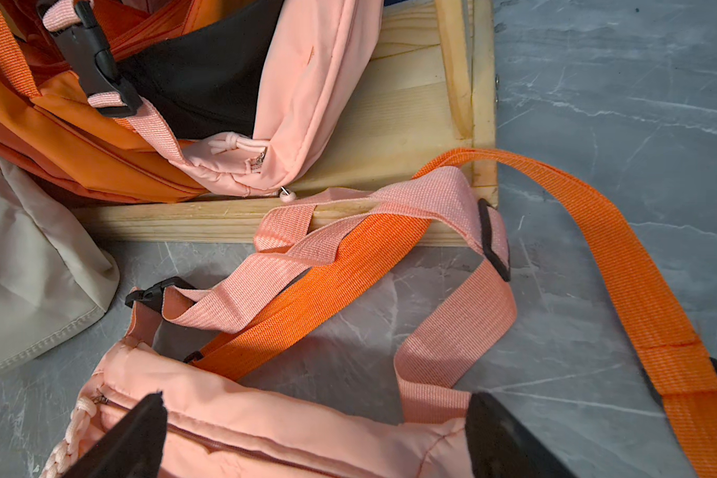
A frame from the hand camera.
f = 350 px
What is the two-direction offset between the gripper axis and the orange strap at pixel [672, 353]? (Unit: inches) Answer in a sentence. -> To line the gripper up with the orange strap at pixel [672, 353] in its own frame, it should move 7.2 inches to the right and 2.1 inches down.
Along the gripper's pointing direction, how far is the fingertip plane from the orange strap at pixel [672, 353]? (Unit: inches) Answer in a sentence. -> The orange strap at pixel [672, 353] lies ahead of the gripper tips, along the gripper axis, by 2.8 inches.
